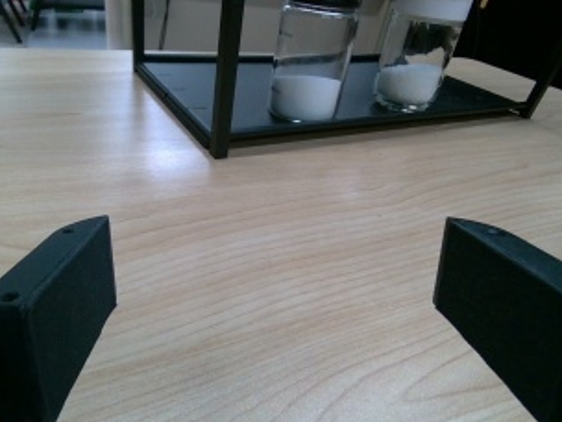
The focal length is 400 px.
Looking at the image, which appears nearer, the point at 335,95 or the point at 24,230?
the point at 24,230

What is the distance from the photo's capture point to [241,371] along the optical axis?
145 millimetres

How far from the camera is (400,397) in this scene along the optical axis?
0.495 feet

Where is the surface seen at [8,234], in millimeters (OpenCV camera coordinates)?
(-129, 11, 177)

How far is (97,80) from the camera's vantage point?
0.36 meters

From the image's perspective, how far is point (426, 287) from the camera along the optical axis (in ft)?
0.67

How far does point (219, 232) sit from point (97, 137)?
0.428ft

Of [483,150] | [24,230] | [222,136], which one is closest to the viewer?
[24,230]

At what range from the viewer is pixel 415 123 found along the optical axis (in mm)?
404

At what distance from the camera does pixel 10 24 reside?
8.109ft

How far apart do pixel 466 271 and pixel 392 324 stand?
0.314ft

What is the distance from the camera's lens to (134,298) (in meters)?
0.16

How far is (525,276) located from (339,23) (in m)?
0.26

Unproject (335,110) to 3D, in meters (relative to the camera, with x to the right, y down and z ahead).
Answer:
(0.044, -0.083, 0.338)

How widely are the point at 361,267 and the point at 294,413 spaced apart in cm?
8.9

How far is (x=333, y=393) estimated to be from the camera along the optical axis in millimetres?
146

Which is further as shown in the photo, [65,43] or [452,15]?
[65,43]

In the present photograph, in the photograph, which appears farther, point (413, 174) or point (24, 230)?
point (413, 174)

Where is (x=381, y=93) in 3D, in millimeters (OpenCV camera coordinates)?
(96, -113, 398)

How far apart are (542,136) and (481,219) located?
230 mm

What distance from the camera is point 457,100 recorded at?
0.45 meters

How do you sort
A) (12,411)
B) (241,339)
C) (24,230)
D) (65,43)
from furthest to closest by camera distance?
(65,43) > (24,230) > (241,339) > (12,411)
